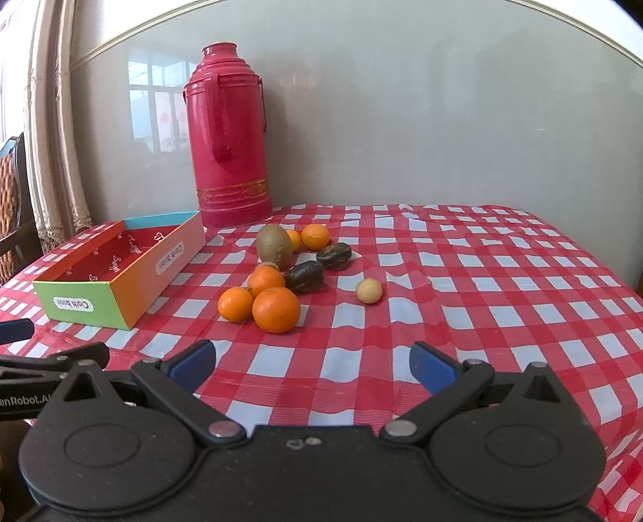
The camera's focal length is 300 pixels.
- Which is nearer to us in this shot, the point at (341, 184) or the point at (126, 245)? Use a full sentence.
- The point at (341, 184) and the point at (126, 245) differ in depth, and the closer of them is the point at (126, 245).
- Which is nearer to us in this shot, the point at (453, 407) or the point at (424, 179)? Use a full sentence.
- The point at (453, 407) and the point at (424, 179) differ in depth, and the closer of them is the point at (453, 407).
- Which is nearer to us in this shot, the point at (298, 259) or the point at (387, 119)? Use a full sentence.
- The point at (298, 259) and the point at (387, 119) differ in depth, and the closer of them is the point at (298, 259).
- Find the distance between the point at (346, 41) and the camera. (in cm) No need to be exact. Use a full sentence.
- The estimated depth of the point at (346, 41) from the camera is 48 cm.
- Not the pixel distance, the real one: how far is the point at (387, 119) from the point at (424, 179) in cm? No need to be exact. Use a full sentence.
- A string stretched from the point at (387, 119) to the point at (424, 179) would measure 15 cm.
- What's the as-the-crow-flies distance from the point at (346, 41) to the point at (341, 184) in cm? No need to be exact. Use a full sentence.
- The direct distance between the point at (346, 41) and the point at (341, 184) works out to 32 cm.
